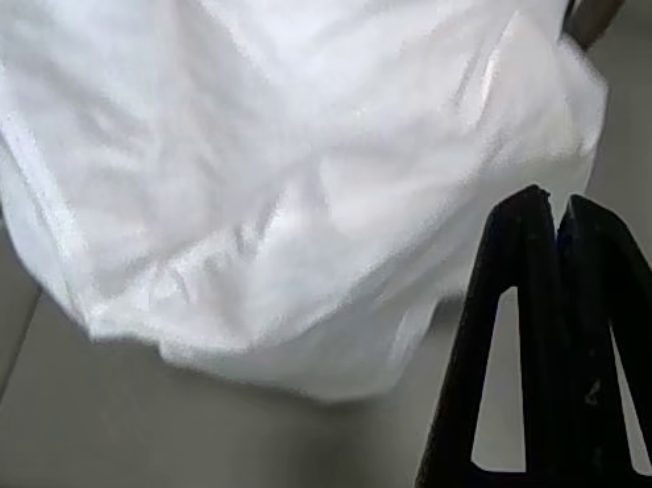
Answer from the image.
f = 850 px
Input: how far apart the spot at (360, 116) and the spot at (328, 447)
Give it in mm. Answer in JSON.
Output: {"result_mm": 361}
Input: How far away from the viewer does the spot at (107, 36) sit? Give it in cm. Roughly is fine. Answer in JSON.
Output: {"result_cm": 35}
